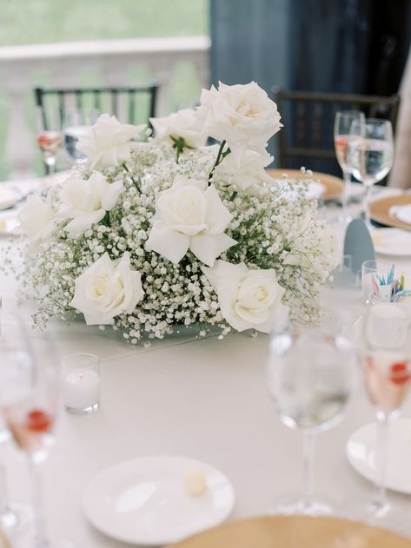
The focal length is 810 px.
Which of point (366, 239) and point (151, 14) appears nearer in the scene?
point (366, 239)

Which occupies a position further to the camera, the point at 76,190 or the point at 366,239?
the point at 366,239

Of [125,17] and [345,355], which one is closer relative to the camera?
[345,355]

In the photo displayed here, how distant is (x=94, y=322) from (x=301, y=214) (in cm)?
40

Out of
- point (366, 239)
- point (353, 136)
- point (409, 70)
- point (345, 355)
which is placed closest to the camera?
point (345, 355)

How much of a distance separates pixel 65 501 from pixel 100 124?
2.31 feet

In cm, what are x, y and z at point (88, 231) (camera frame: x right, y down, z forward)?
(-18, -7, 127)

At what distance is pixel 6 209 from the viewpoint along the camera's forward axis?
2039 millimetres

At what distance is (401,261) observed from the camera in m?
1.70

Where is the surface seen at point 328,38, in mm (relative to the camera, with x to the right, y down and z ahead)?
(579, -1113, 3844)

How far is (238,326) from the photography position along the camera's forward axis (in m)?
1.20

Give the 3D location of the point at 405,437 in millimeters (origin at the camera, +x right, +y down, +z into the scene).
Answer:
(248, 202, 1008)

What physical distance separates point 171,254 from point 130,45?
9.21 feet

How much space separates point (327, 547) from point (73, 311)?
682 millimetres

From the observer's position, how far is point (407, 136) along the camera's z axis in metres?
3.21

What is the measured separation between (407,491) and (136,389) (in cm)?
42

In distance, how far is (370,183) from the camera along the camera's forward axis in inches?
73.1

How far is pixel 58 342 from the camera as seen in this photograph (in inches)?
51.6

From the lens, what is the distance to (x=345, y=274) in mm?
1599

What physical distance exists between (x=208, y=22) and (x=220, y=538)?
10.4ft

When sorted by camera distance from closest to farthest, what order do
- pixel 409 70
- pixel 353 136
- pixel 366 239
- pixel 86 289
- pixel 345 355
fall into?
pixel 345 355 → pixel 86 289 → pixel 366 239 → pixel 353 136 → pixel 409 70

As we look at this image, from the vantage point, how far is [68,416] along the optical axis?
1082 millimetres

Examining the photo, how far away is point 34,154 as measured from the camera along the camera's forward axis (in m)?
3.77
